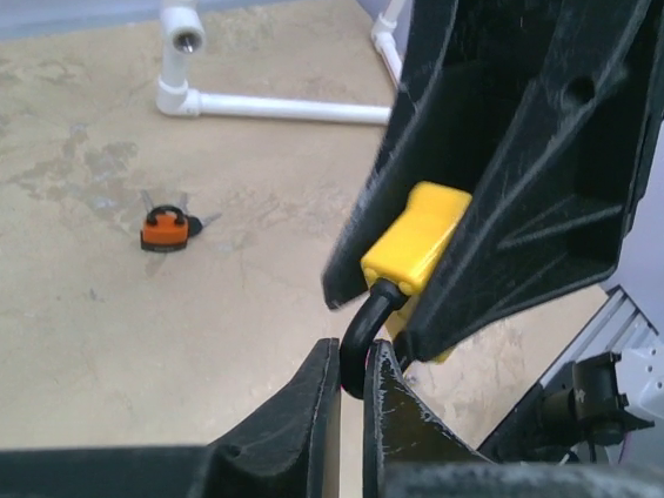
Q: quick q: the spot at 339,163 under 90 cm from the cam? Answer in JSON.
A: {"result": true}
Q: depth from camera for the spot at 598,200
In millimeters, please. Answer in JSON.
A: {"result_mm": 148}
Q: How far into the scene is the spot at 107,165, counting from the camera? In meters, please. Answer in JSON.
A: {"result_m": 0.591}
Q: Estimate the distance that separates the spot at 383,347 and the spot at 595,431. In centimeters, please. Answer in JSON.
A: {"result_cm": 48.9}
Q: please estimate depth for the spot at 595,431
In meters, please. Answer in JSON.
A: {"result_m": 0.502}
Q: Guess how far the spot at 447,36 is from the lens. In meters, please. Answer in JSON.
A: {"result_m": 0.156}
